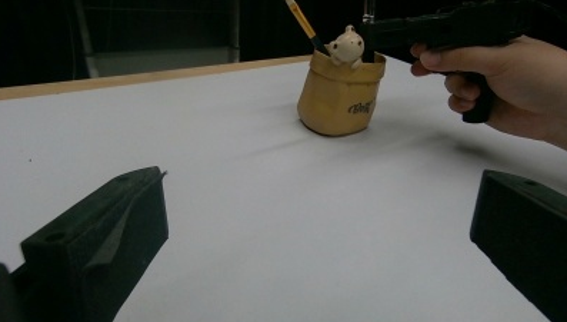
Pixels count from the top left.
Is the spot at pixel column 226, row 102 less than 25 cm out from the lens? no
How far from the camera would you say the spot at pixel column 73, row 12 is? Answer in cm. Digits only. 135
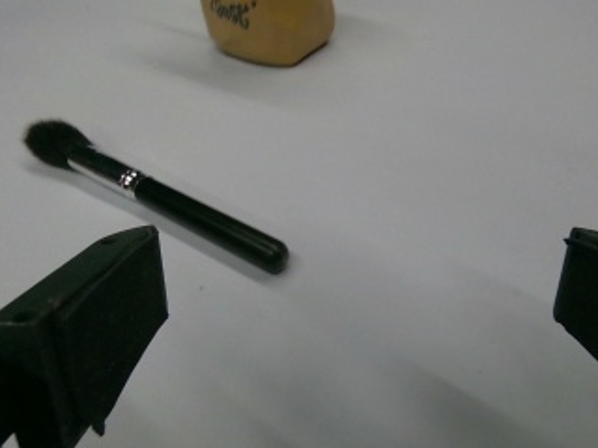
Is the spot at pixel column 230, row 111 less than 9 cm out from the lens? no
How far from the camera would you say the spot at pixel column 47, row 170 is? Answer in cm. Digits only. 21
